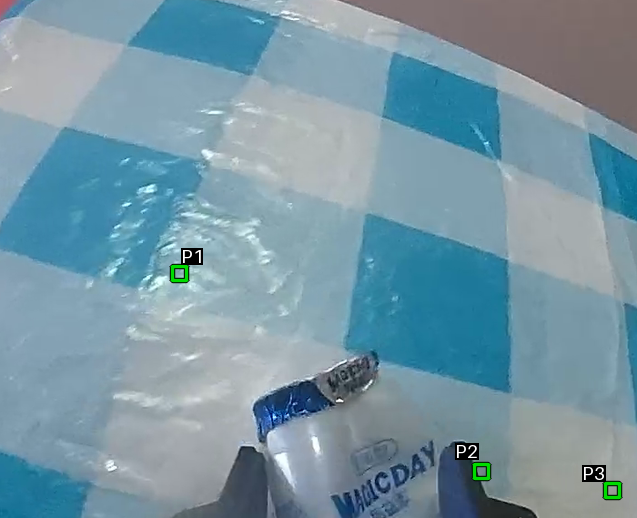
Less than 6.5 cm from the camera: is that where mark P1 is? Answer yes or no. No
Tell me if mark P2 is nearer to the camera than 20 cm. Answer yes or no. Yes
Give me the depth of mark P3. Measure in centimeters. Around 15.5 cm
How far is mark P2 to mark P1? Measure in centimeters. Around 10.6 cm
